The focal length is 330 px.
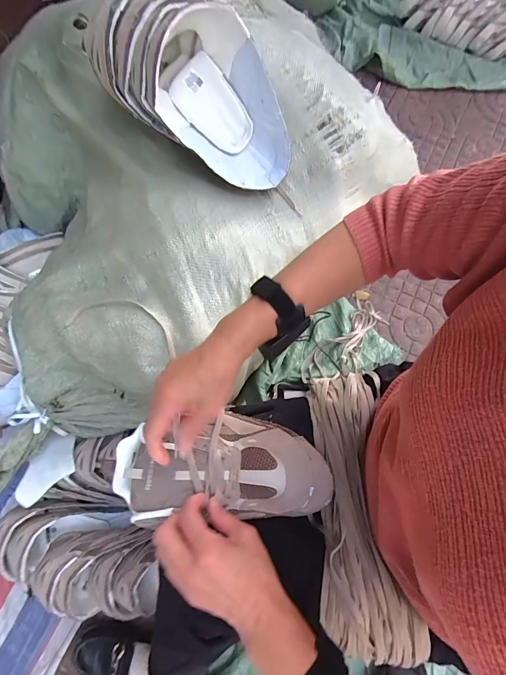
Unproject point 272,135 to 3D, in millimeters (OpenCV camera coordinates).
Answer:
(34, -323, 551)

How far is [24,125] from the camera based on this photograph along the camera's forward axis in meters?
0.721

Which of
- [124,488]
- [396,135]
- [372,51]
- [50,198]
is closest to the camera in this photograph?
[124,488]

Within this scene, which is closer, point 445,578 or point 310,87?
point 445,578

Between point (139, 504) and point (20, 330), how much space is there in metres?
0.364

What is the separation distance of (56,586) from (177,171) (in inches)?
28.56

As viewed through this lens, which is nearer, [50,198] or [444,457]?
[444,457]

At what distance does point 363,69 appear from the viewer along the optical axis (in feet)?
3.860

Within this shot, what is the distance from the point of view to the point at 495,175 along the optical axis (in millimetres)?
233

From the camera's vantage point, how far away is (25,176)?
0.773 metres

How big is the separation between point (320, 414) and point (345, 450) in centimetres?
5.6

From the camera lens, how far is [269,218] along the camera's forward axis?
1.945 ft

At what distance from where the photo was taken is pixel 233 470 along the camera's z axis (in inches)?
15.00

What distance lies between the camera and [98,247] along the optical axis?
57.0cm

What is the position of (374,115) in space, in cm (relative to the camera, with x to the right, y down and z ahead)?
(23.6, -42.5, 65.1)

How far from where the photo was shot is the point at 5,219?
87.9cm

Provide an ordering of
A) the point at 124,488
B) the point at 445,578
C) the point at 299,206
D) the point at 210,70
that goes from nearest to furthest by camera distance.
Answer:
the point at 445,578
the point at 124,488
the point at 210,70
the point at 299,206

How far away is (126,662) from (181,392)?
0.618 m

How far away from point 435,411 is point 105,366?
0.471m

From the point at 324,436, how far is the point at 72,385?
43.3 centimetres

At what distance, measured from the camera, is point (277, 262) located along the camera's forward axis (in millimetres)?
580

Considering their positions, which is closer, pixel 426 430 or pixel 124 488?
pixel 426 430

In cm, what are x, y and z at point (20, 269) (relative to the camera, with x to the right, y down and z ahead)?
(-48.1, -13.7, 72.6)
